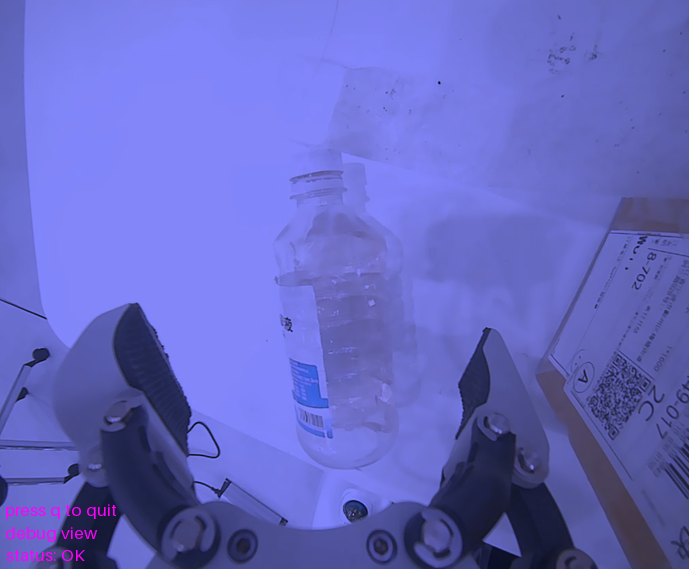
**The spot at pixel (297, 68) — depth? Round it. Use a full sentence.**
In camera coordinates, the spot at pixel (297, 68) has a depth of 0.20 meters.

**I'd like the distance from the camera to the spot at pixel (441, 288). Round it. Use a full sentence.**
The spot at pixel (441, 288) lies at roughly 0.21 meters from the camera.

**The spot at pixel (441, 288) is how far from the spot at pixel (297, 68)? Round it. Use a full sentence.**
The distance of the spot at pixel (297, 68) from the spot at pixel (441, 288) is about 0.16 meters.

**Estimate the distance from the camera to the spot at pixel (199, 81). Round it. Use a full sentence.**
Seen from the camera, the spot at pixel (199, 81) lies at a depth of 0.22 meters.

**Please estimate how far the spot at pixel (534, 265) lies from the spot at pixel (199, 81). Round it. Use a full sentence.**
A string stretched from the spot at pixel (534, 265) to the spot at pixel (199, 81) would measure 0.24 meters.

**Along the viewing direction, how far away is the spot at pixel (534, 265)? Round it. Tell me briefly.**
The depth of the spot at pixel (534, 265) is 0.19 meters.

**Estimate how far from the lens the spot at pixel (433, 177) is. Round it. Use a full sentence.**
The spot at pixel (433, 177) has a depth from the camera of 0.20 meters.

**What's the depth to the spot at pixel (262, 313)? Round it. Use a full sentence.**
The spot at pixel (262, 313) appears at a camera distance of 0.25 meters.

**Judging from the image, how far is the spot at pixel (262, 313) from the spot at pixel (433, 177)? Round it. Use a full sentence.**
The vector from the spot at pixel (262, 313) to the spot at pixel (433, 177) has a length of 0.15 meters.

